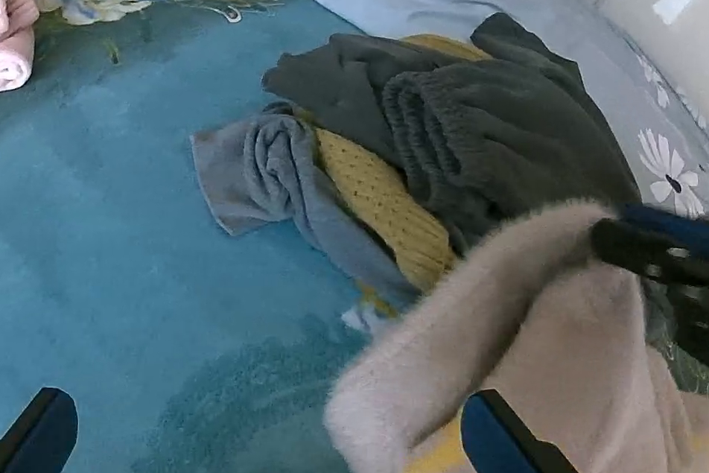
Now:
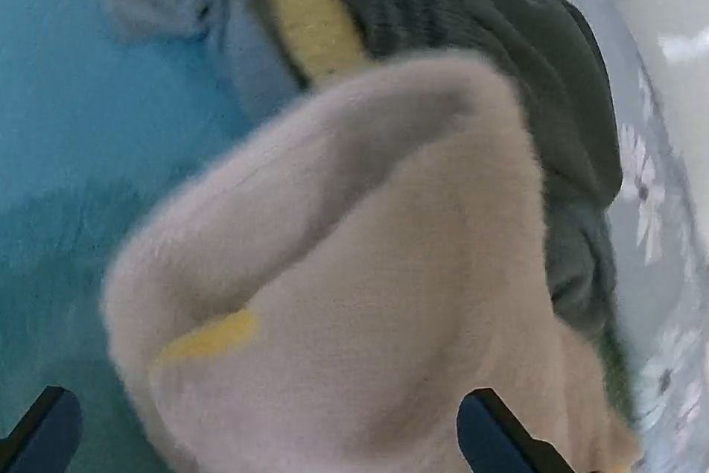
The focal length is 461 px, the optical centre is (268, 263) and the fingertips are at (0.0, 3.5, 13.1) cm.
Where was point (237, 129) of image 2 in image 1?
[339, 283]
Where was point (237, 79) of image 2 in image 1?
[324, 244]
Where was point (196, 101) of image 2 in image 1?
[300, 267]
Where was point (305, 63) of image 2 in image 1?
[371, 220]
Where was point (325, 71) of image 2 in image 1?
[387, 223]
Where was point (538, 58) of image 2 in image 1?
[543, 142]
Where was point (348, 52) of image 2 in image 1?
[398, 202]
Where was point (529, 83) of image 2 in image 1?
[544, 168]
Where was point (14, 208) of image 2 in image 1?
[198, 373]
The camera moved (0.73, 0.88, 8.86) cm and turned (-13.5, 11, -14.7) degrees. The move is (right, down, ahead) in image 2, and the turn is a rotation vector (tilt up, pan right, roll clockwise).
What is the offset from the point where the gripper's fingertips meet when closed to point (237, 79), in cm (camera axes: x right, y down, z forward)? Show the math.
In image 1: (324, 244)
Lens distortion: too large to triangulate
Depth by eye ≈ 22.8 cm
Right of the camera ≈ -1.6 cm
Down from the camera ≈ -9.7 cm
Offset = (right, down, depth) - fingertips = (-1.6, -9.7, 22.8) - (0.0, 3.5, 13.1) = (-1.6, -13.2, 9.7) cm
If I closed now, would that point be between the fingertips? no
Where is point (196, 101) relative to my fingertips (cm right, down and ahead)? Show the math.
In image 1: (300, 267)
Lens distortion: too large to triangulate
Depth by eye ≈ 22.5 cm
Right of the camera ≈ -3.7 cm
Down from the camera ≈ -8.4 cm
Offset = (right, down, depth) - fingertips = (-3.7, -8.4, 22.5) - (0.0, 3.5, 13.1) = (-3.7, -11.9, 9.4) cm
If I closed now, would that point be between the fingertips? no
